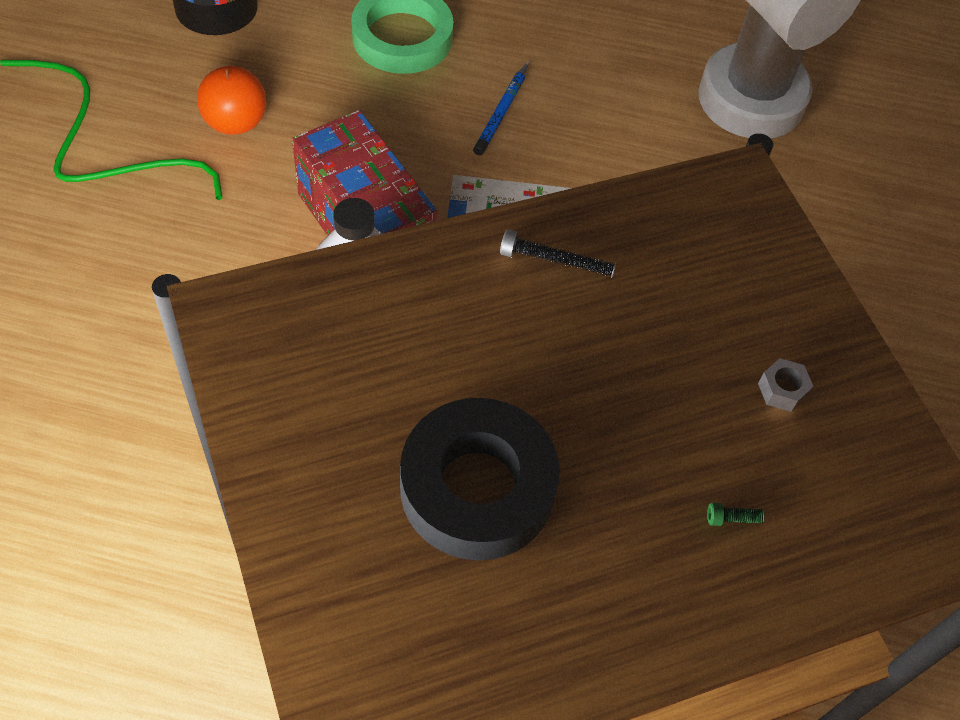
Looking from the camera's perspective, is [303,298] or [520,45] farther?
[520,45]

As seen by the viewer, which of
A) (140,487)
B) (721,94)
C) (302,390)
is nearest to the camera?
(302,390)

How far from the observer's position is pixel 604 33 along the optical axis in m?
1.241

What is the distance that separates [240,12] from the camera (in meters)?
1.192

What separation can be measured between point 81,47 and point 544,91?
484 millimetres

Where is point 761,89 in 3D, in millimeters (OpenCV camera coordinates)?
(283, -272, 1141)

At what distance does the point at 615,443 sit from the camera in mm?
488

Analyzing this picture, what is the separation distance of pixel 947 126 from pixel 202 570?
87.8 centimetres

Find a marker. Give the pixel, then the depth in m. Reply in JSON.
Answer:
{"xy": [500, 111], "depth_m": 1.155}

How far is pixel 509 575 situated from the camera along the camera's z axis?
1.490ft

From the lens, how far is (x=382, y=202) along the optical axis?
995mm

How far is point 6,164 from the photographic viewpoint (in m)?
1.094

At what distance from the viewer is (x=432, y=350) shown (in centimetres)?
50.7

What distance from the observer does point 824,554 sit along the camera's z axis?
18.40 inches

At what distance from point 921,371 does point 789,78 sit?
323mm

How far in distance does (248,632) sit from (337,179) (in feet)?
1.300

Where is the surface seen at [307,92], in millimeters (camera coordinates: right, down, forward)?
(-177, -275, 1167)

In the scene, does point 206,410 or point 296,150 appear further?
point 296,150
